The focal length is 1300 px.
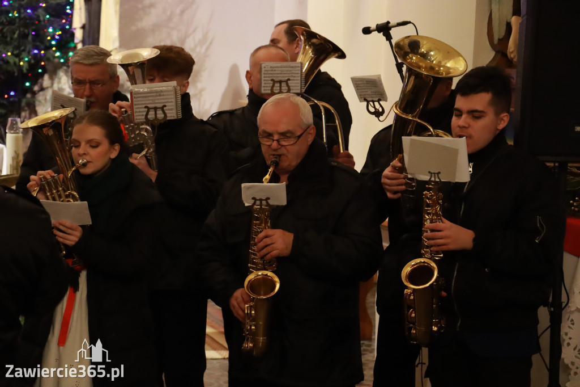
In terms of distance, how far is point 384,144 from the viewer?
608 cm

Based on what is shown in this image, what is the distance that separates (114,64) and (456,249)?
2620 millimetres

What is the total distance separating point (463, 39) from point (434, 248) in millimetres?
6346

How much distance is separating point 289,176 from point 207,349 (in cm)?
481

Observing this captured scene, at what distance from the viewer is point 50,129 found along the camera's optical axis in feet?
17.9

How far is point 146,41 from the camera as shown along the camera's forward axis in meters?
18.8

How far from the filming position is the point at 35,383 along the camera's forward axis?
183 inches

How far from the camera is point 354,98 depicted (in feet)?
49.4

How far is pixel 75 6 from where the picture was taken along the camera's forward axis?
1881 cm

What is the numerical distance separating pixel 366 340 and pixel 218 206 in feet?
15.5

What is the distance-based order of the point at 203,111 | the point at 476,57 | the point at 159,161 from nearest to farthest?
the point at 159,161 < the point at 476,57 < the point at 203,111

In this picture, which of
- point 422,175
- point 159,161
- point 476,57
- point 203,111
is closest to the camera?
point 422,175

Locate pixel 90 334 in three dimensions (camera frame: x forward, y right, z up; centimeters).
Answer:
(485, -74, -52)

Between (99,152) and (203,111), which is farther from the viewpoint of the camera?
(203,111)

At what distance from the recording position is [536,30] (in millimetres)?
5098

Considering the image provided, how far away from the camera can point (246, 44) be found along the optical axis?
1920 cm

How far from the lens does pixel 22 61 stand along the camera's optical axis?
63.1ft

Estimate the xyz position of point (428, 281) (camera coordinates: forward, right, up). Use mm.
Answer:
(4859, 517, -327)

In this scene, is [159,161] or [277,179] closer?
[277,179]

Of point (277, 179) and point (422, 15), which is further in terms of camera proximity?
point (422, 15)

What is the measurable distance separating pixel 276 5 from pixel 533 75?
46.6ft

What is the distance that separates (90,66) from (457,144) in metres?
2.55

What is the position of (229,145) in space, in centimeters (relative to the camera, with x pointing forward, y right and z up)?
(661, -31, 24)
